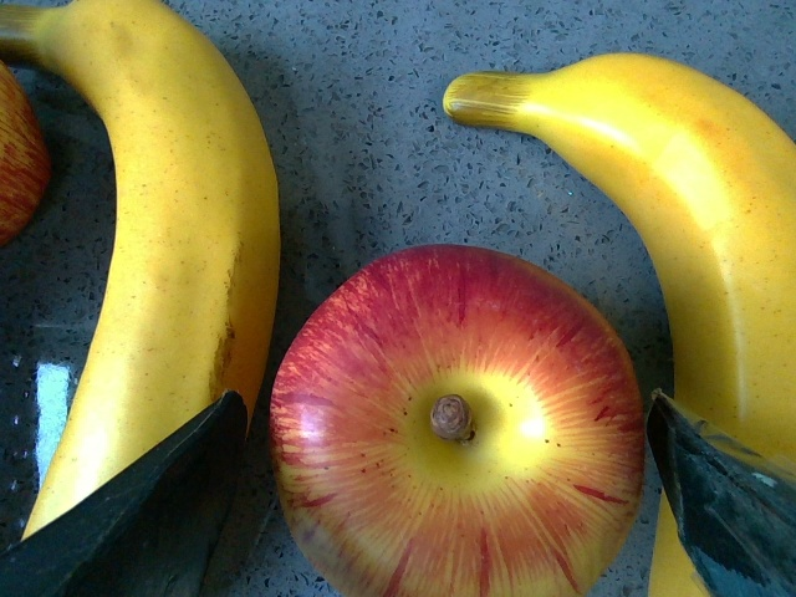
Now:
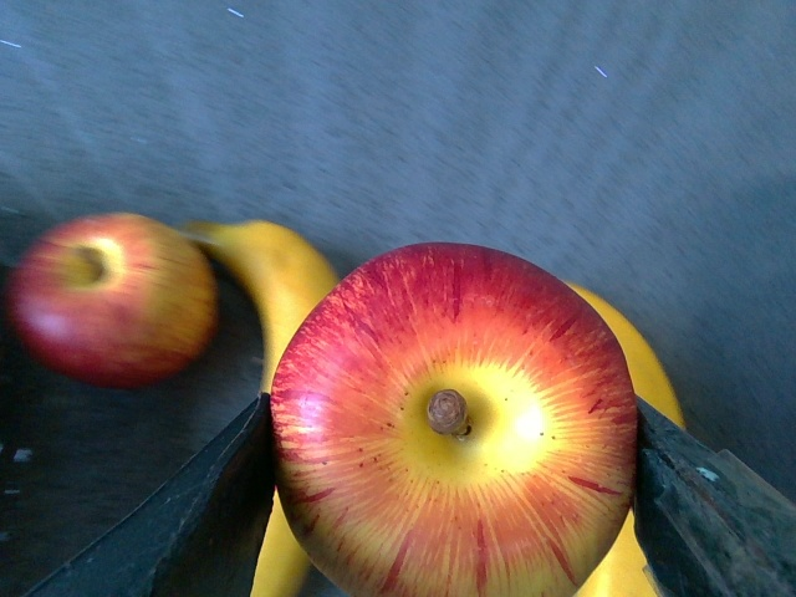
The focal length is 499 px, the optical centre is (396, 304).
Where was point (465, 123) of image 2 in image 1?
out of view
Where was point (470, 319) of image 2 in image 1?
moved
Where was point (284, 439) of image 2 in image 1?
on the gripper
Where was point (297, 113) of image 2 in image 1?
out of view
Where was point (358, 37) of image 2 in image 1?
out of view
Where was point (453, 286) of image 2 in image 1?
moved
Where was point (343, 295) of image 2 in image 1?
moved
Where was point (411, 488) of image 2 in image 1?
moved
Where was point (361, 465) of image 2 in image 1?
moved
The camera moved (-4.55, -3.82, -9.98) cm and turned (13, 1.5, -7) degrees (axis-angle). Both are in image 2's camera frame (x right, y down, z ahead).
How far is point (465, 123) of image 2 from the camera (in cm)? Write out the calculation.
Match in image 1: out of view, so can't triangulate
Depth ≈ 33.5 cm
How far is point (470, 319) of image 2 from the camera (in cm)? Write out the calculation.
Match in image 1: it moved, so can't triangulate
Depth ≈ 8.2 cm
